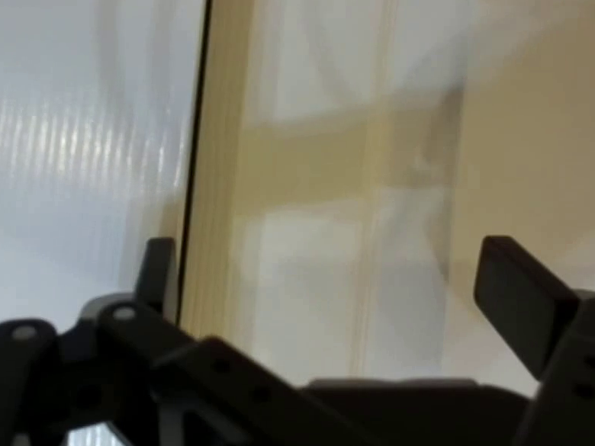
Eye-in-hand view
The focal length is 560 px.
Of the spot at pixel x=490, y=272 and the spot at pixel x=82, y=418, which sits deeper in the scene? the spot at pixel x=490, y=272
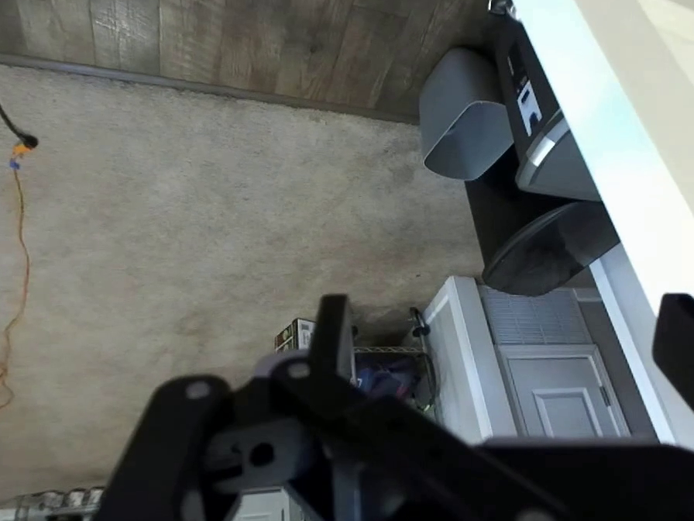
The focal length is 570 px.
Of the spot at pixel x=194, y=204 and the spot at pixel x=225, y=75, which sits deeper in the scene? the spot at pixel x=194, y=204
